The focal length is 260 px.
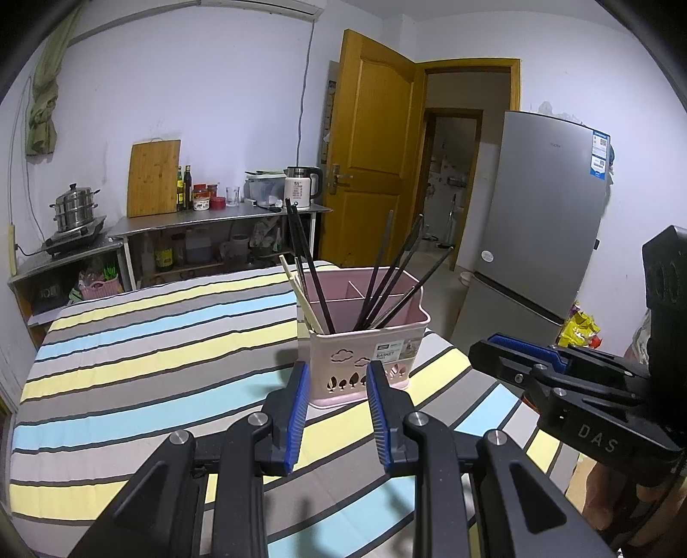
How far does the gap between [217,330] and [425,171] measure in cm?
351.3

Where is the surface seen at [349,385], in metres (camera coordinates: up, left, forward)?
(-0.103, -0.011, 0.307)

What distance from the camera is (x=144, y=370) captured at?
0.983ft

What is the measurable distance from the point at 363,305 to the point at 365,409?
130 millimetres

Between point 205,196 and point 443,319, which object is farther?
point 443,319

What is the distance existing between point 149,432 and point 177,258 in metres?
1.401

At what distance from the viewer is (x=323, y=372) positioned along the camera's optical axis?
284 mm

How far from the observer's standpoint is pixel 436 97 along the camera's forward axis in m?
2.430

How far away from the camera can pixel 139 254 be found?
1131 millimetres

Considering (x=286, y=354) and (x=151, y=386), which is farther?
(x=286, y=354)

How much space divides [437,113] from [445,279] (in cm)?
213.8

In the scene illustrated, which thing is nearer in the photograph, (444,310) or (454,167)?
(444,310)

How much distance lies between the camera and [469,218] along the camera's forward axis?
269.5cm

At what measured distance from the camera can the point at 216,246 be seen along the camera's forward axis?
1494mm

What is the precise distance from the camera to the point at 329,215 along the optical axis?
5.175 feet

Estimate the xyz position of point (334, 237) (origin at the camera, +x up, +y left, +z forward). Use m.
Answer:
(0.407, 0.036, 1.678)

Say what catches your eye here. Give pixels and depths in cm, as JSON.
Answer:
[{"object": "striped table", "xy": [142, 344], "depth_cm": 34.7}, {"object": "pink divided utensil basket", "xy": [365, 348], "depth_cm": 28.3}, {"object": "grey fridge", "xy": [541, 232], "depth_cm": 78.2}]

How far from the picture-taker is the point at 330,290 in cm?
34.4
